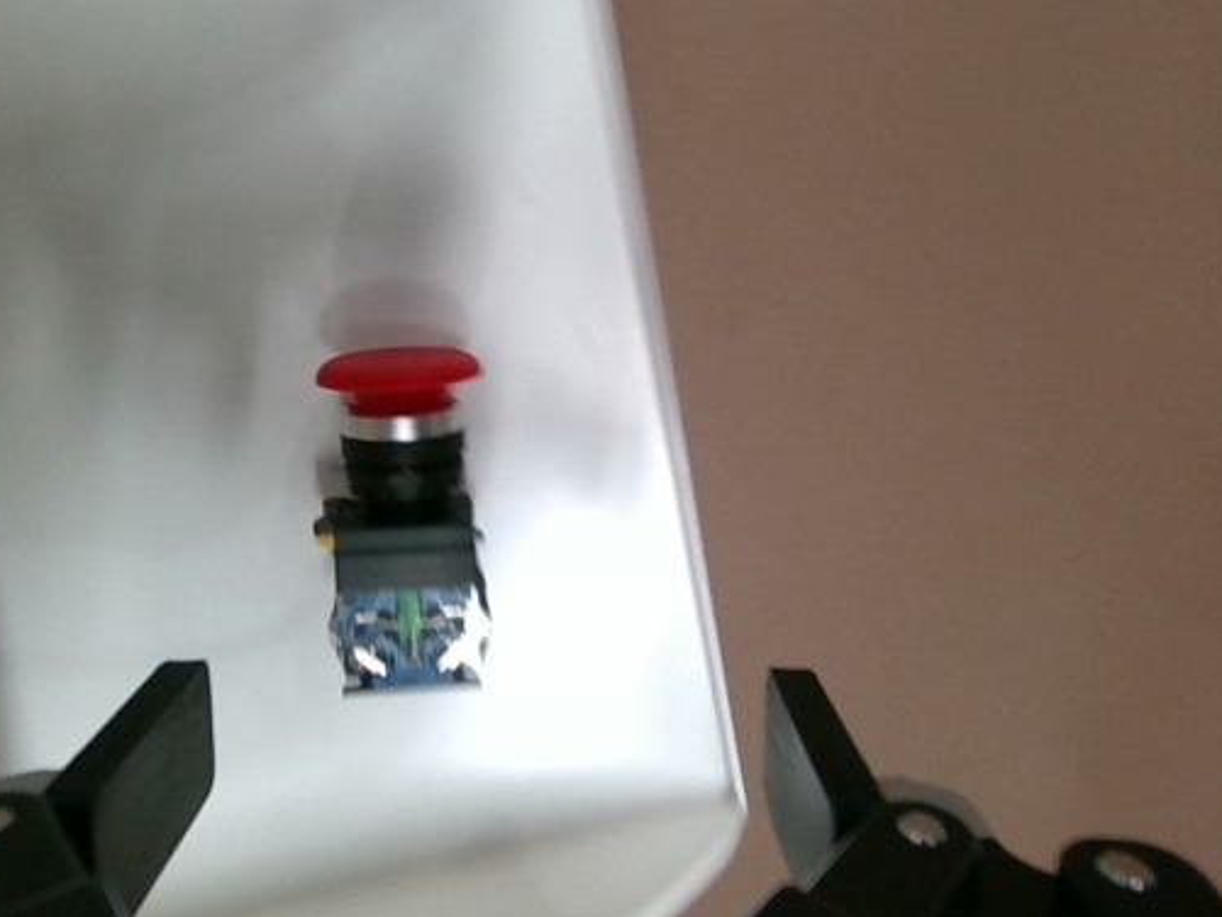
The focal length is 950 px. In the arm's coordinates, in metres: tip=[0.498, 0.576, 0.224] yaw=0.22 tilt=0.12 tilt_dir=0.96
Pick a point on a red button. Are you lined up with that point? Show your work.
Red button: pixel (389, 381)
Where the gripper would land: (490, 600)
Offset right in the image ≈ -0.022 m
Offset up in the image ≈ 0.051 m
Image right, in the arm's axes = (cos(yaw), sin(yaw)) = (cos(0.22), sin(0.22)) = (0.976, 0.218)
Image up, in the arm's axes = (-sin(yaw), cos(yaw)) = (-0.218, 0.976)
Move = offset right × image right + offset up × image up = -0.022 × (0.976, 0.218) + 0.051 × (-0.218, 0.976) = (-0.033, 0.045) m
New position = tip + move = (0.498, 0.576) + (-0.033, 0.045) = (0.465, 0.621) m
Length of the move = √((-0.033)² + 0.045²) = 0.056 m
Lined up (within 0.02 m)? 0.056 ≥ 0.02, so no
